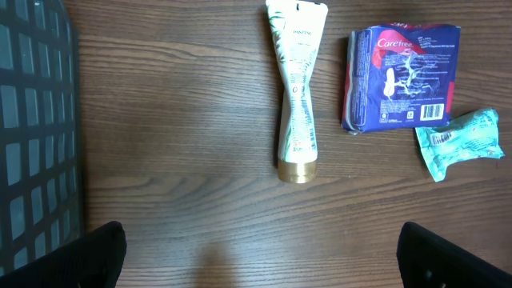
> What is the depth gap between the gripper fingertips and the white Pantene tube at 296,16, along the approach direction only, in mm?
249 mm
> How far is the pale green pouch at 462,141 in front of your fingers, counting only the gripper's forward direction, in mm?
252 mm
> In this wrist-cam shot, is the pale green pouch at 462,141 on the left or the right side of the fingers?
right
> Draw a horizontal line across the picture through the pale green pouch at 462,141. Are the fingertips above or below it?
below
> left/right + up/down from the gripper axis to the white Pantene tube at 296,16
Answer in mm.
right: 44 mm / up: 74 mm
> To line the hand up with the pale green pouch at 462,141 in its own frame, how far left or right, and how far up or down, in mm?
right: 285 mm / down: 80 mm
